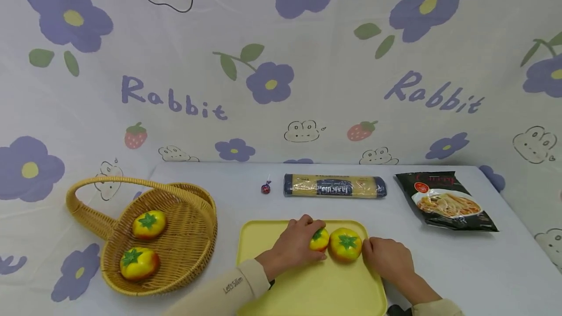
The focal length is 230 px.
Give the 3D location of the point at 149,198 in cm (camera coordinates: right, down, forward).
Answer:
(-32.8, 11.8, 59.3)

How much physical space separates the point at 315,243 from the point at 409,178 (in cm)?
35.7

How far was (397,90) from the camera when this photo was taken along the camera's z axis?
1.707 feet

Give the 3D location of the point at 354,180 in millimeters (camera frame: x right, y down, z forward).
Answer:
(217, 71, 637)

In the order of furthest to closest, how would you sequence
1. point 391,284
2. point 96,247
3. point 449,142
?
1. point 449,142
2. point 96,247
3. point 391,284

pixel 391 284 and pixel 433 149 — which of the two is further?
pixel 433 149

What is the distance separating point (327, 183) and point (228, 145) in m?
0.31

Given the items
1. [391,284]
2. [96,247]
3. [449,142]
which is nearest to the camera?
[391,284]

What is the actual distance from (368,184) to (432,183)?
163 mm

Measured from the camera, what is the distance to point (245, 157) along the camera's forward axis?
28.44 inches

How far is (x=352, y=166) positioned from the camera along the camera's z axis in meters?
0.71

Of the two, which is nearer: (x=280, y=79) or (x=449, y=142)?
(x=280, y=79)

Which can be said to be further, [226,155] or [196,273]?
[226,155]

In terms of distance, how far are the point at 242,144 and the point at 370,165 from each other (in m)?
0.41

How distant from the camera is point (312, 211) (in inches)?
24.62

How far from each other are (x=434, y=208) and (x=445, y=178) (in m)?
0.13

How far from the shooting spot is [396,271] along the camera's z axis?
441mm

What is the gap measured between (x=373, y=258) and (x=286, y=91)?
43.9 centimetres

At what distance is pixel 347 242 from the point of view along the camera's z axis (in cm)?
48.3

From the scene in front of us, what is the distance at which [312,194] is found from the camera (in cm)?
62.8

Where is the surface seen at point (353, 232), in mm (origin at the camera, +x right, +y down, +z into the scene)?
(170, 184, 504)

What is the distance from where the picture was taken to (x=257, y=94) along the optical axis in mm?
525

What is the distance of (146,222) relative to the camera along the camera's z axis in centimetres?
53.1
